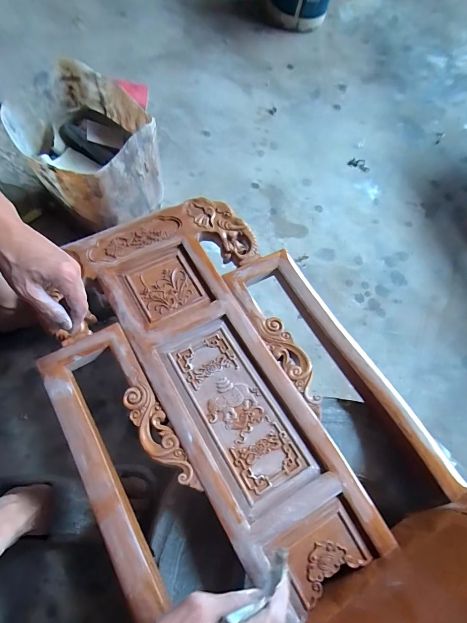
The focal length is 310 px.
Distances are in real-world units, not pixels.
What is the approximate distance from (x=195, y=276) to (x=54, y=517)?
41.1 centimetres

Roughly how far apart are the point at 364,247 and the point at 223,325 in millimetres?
457

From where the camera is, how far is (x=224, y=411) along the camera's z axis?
0.41 meters

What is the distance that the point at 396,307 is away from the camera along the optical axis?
720mm

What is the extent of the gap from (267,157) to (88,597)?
960mm

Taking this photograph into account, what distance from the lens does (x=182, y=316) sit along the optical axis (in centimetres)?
48.6

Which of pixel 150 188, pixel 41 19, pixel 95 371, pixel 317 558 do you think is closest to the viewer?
pixel 317 558

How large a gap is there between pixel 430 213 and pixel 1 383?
1032mm

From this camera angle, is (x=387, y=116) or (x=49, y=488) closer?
(x=49, y=488)

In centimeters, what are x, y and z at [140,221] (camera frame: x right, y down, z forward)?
(-15.7, -14.1, 55.1)

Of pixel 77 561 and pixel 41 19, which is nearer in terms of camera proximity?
pixel 77 561

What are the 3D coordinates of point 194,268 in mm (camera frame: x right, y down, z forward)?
(-65, -63, 526)

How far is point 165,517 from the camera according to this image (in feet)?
1.20

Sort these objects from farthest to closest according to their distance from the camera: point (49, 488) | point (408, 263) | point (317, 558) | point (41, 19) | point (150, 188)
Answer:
point (41, 19), point (408, 263), point (150, 188), point (49, 488), point (317, 558)

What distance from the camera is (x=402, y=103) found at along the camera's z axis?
95.3cm

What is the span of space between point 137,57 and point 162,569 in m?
1.10

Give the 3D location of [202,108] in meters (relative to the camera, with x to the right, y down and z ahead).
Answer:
(-0.079, -0.489, 0.864)

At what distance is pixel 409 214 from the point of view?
2.728ft

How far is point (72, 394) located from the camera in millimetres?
414

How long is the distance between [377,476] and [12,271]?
54.0 cm

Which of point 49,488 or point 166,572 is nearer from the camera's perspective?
point 166,572

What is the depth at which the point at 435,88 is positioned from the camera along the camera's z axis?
3.230 feet

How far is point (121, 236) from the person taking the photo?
0.54 meters
